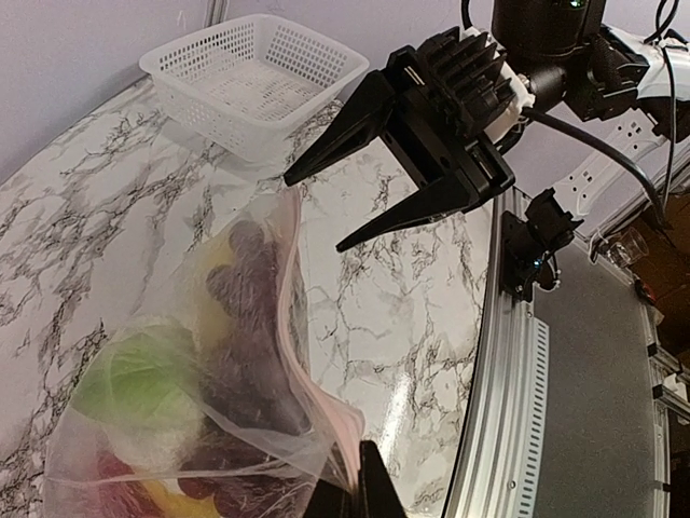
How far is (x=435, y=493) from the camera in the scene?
0.346m

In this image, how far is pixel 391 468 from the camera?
34.9 cm

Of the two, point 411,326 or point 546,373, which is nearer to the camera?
point 411,326

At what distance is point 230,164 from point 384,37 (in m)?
0.392

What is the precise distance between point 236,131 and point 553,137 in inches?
23.72

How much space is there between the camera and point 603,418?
48.8cm

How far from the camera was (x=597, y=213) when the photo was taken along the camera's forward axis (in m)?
0.712

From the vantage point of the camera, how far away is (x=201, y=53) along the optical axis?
518 mm

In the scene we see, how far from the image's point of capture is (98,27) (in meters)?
0.384

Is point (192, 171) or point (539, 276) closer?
point (192, 171)

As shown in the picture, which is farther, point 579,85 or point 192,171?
point 192,171

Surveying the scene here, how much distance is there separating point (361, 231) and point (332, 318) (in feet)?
0.802

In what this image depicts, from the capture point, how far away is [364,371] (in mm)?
403

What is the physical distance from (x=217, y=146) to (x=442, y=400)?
0.477 metres

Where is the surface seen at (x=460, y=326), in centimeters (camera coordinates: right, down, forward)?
(15.1, 8.3, 48.6)

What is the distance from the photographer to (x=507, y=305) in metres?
0.542

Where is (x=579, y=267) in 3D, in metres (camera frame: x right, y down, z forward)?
(0.498, 0.002, 0.691)

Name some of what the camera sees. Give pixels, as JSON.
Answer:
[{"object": "bag", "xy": [217, 357]}]
